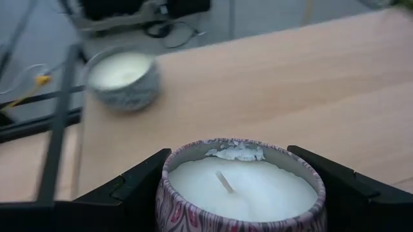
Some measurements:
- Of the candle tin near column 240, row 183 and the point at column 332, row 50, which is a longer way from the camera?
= point at column 332, row 50
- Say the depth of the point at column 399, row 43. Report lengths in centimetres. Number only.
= 24.4
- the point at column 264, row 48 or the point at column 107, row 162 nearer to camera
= point at column 107, row 162
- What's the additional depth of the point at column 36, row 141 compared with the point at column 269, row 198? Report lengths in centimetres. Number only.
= 26.6
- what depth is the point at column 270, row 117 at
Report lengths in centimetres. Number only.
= 18.7
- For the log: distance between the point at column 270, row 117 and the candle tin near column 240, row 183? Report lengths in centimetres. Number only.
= 11.5
